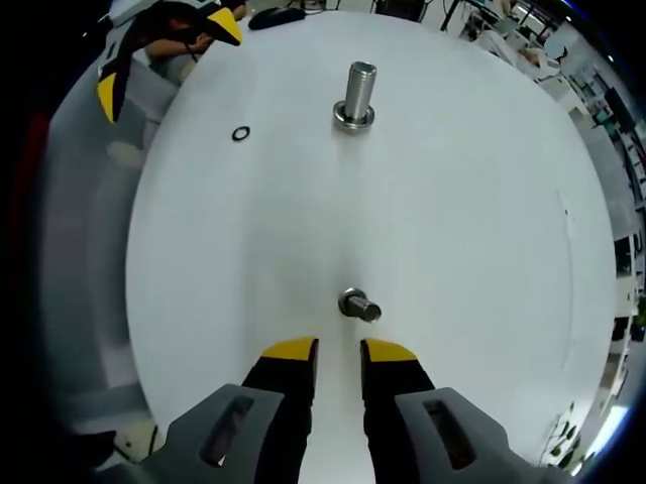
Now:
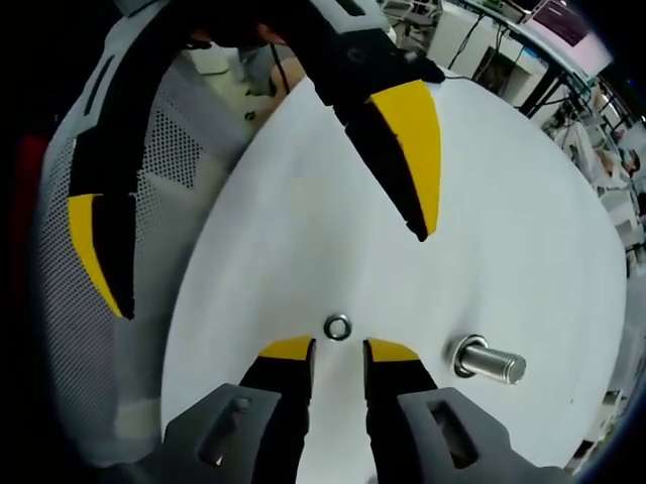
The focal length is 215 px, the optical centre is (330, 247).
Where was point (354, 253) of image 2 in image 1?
[246, 98]
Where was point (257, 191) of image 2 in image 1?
[186, 104]
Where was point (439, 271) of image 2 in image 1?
[309, 87]
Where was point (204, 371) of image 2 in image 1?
[156, 220]
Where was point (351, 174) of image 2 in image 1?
[239, 73]
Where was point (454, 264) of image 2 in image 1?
[320, 82]
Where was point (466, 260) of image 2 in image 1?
[331, 78]
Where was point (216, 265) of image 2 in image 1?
[164, 147]
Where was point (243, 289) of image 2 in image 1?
[181, 146]
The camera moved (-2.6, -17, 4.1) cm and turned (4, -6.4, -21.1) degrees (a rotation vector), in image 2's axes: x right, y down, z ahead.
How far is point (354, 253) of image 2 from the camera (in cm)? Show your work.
In image 1: (246, 98)
Lens distortion: too large to triangulate
Depth ≈ 15.4 cm
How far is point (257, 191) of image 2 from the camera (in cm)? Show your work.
In image 1: (186, 104)
Lens distortion: too large to triangulate
Depth ≈ 16.7 cm
